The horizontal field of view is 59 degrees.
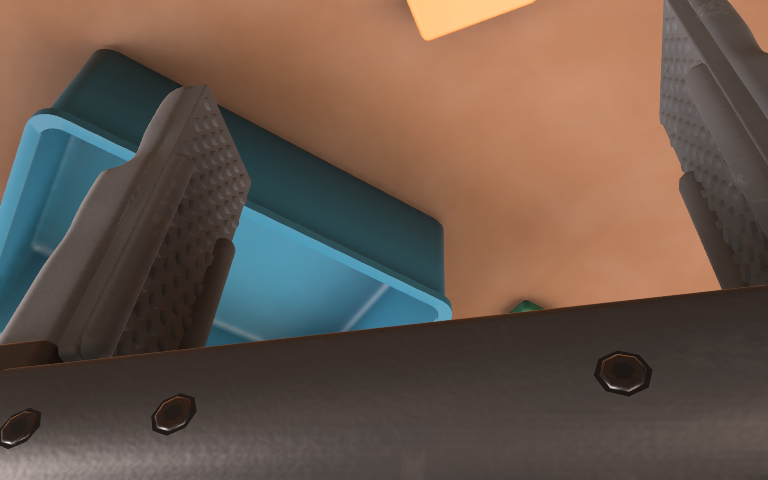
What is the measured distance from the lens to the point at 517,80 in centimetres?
29.0

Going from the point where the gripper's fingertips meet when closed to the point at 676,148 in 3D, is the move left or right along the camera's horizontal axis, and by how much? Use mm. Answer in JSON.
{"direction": "right", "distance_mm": 47}

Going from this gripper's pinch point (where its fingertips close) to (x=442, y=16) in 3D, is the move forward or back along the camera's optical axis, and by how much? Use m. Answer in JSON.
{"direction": "forward", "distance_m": 0.100}

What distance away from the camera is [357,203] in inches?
12.30

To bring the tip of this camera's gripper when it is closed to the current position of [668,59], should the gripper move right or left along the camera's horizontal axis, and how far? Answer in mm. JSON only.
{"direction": "right", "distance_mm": 44}

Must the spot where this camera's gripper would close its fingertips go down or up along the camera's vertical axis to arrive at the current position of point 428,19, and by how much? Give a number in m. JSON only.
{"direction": "up", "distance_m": 0.050}

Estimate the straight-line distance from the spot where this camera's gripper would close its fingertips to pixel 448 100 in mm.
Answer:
152

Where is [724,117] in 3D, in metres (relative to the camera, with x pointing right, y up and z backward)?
(0.050, 0.018, -0.101)

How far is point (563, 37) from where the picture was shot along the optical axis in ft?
0.906

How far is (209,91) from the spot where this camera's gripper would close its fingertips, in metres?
0.049

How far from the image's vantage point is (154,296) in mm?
116

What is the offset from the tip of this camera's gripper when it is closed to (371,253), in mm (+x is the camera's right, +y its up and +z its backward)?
(-16, -37, -145)

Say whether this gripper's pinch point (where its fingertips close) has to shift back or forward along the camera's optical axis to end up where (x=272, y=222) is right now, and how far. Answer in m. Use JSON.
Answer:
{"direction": "forward", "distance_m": 0.121}

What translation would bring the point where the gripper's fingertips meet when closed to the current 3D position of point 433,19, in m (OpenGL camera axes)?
(0.007, 0.050, -0.101)

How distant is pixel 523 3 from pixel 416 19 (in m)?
0.039

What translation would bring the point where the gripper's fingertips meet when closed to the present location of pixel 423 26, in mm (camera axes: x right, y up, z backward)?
(4, 48, -103)

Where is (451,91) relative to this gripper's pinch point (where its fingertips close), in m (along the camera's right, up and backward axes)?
(0.018, 0.033, -0.145)

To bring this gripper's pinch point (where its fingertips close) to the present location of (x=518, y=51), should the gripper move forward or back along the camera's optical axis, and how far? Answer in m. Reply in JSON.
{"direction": "forward", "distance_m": 0.131}

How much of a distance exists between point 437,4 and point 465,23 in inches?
0.50
